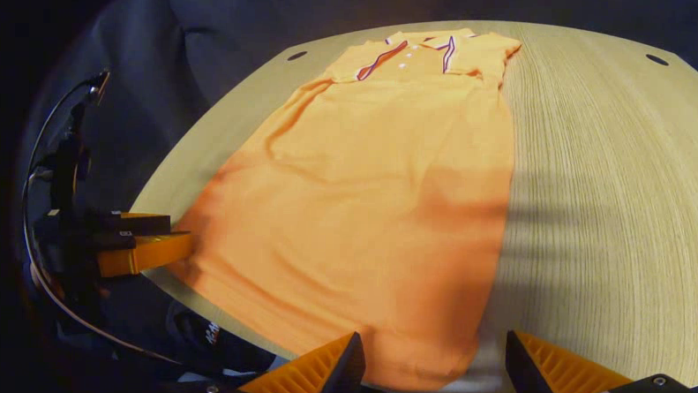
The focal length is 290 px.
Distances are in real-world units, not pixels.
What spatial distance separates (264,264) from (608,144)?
12.50 inches

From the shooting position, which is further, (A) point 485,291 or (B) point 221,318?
(B) point 221,318

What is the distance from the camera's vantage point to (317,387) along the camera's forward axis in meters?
0.09

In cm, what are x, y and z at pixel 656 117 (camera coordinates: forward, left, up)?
(16.5, -33.3, 12.1)

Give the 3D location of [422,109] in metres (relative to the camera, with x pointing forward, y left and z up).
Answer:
(0.271, -0.069, 0.101)

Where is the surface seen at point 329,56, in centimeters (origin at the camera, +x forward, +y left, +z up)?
(53.2, 6.0, 32.8)

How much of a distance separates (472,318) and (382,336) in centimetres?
5.3

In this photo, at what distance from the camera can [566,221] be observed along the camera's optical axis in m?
0.15

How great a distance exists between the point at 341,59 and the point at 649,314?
545 millimetres

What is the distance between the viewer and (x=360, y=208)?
208 millimetres

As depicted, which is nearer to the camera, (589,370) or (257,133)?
(589,370)

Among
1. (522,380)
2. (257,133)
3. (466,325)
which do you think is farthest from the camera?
(257,133)

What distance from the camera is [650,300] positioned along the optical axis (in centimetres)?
8.7

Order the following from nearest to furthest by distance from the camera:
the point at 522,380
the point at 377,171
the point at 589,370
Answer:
the point at 589,370, the point at 522,380, the point at 377,171

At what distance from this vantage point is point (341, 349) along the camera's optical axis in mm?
122

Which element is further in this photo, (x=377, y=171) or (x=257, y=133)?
(x=257, y=133)

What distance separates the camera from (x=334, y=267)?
183mm

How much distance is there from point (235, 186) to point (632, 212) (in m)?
0.36

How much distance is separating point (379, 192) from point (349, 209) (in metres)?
0.03

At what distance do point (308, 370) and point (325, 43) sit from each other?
0.76 meters

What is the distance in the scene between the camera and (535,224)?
0.16 meters

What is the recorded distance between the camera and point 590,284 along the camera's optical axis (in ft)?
0.38

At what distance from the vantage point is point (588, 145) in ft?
0.59
